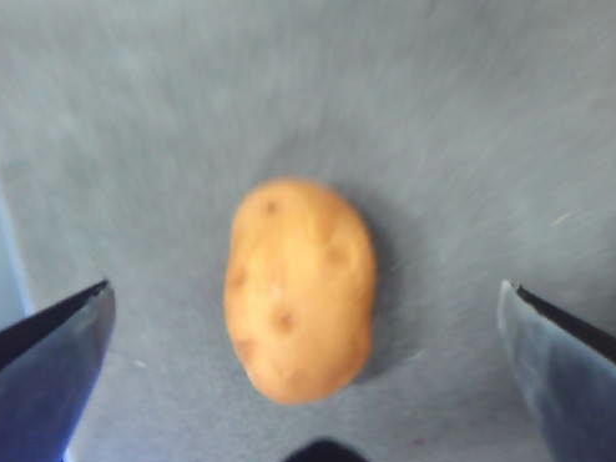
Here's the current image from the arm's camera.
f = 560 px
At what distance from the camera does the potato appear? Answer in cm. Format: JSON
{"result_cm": 21.1}
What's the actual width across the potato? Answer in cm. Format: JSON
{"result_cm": 6.0}
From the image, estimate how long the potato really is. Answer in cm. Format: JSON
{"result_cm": 8.8}
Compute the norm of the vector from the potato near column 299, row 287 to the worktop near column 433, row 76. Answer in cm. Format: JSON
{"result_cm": 13.8}
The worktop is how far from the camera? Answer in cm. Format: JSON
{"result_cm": 28.8}
